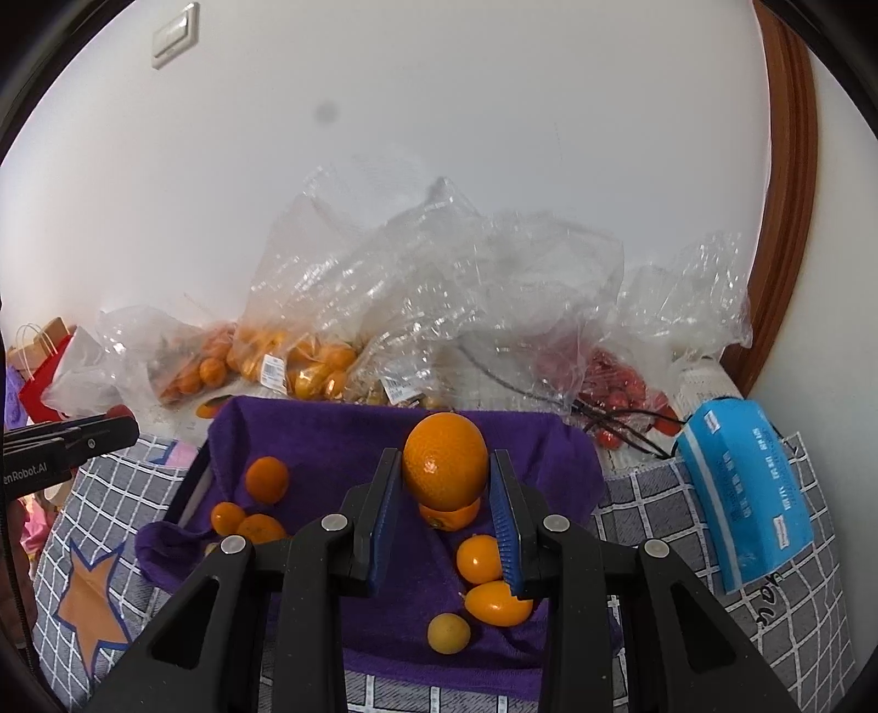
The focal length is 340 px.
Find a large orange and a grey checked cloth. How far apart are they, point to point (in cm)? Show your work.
Large orange: pixel (446, 461), depth ≈ 10.8 cm
Grey checked cloth: pixel (648, 505), depth ≈ 22.4 cm
Difference in the image plane ≈ 18.3 cm
Depth difference = 22.4 - 10.8 = 11.6 cm
Distance = sqrt(difference in the image plane^2 + depth difference^2) = sqrt(18.3^2 + 11.6^2) = 21.7 cm
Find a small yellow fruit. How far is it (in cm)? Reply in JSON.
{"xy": [449, 632], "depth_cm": 15.7}
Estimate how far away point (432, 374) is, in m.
0.314
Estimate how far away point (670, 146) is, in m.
0.251
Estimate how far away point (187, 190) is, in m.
0.305
